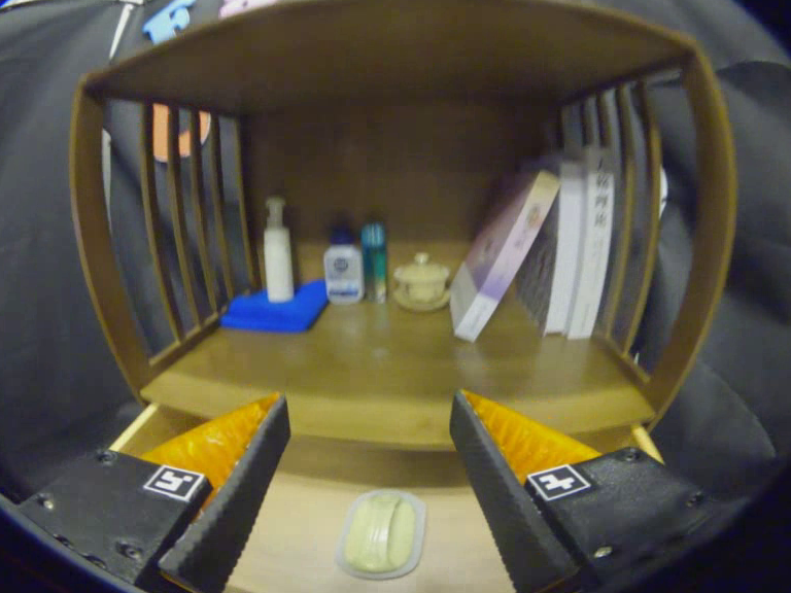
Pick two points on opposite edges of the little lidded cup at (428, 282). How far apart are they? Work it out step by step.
Real size ≈ 8.3 cm
Edges: (393, 280), (448, 284)
Size in pixels = √((448 - 393)² + (284 - 280)²) = 55 px
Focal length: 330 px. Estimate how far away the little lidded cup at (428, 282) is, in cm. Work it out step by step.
Depth = focal length × real size / size in pixels = 330 × 8.3 / 55 = 49.8 cm
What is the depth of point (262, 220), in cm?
55.8
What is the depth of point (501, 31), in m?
0.195
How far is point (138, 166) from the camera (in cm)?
83.0
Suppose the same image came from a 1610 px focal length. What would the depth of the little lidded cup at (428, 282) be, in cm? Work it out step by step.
Depth = focal length × real size / size in pixels = 1610 × 8.3 / 55 = 243.0 cm
